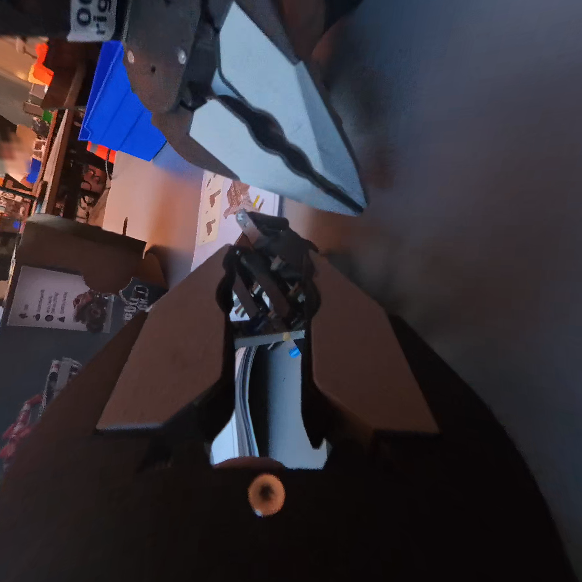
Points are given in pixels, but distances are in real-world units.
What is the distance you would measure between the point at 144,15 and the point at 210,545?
210mm

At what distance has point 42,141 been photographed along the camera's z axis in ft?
12.112

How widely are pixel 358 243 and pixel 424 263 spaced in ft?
0.133

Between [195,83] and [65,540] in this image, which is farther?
[195,83]

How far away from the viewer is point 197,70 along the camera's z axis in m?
0.148

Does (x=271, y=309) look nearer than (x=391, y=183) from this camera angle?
Yes

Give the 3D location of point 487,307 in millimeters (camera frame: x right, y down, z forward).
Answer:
(80, 6, 132)

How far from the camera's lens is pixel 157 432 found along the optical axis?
0.062 m

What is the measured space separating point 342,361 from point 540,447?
0.290 ft

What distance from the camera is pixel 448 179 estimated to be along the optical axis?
152 millimetres

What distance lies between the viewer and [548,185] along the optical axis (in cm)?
12.5

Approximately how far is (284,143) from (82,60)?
3.435m

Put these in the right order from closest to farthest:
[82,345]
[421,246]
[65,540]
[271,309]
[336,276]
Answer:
[65,540], [336,276], [271,309], [421,246], [82,345]

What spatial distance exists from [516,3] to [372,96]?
0.072 m

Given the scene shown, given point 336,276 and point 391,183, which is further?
point 391,183

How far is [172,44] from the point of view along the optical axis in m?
0.142

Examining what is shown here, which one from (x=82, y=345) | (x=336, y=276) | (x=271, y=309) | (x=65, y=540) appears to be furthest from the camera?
(x=82, y=345)

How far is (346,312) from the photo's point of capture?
0.315ft

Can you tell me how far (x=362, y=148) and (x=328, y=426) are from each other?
17.1 cm

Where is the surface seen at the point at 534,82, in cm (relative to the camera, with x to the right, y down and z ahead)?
(10.3, -8.8, 13.4)

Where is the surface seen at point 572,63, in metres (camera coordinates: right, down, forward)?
(0.111, -0.090, 0.126)

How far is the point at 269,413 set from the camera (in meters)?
0.205

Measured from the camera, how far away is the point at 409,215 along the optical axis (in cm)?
16.2
